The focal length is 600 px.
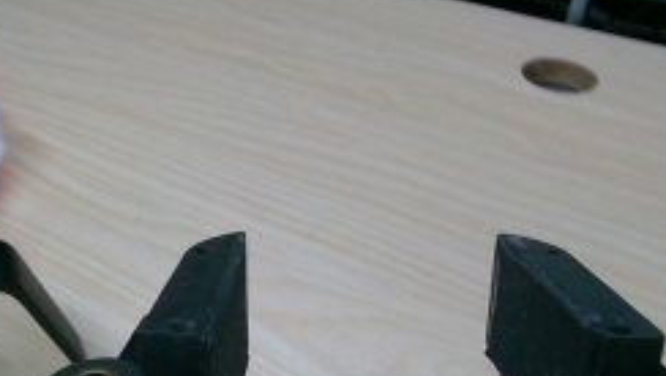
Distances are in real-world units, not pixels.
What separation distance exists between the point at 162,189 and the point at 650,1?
1.528 metres

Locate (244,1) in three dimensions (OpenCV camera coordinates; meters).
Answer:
(-0.073, -0.152, 0.498)

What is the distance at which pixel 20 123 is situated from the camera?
35.0 centimetres

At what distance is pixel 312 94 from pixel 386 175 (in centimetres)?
9.4

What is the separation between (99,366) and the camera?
0.067 meters

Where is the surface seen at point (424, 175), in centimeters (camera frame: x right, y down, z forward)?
(4.8, -0.6, 31.6)

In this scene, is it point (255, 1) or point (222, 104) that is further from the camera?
point (255, 1)

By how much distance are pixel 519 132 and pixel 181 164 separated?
0.194 metres

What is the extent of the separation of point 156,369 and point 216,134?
283mm

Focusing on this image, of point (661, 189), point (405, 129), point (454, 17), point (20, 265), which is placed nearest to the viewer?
point (20, 265)

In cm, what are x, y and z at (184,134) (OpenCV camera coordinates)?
(-8.6, -3.0, 34.3)

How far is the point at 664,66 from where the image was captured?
1.381ft

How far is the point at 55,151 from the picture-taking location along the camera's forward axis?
328 mm

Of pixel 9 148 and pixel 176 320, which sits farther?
pixel 9 148

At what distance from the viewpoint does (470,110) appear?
0.369m

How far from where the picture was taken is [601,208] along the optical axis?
11.77 inches

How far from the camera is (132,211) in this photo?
29.0 cm

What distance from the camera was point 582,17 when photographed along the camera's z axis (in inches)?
62.42

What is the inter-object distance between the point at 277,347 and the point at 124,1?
1.225ft

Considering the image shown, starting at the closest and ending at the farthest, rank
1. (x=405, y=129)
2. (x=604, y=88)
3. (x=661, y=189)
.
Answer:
(x=661, y=189)
(x=405, y=129)
(x=604, y=88)

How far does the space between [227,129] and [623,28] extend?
1631mm

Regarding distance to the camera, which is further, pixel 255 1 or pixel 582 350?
pixel 255 1

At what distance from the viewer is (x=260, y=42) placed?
0.439 meters
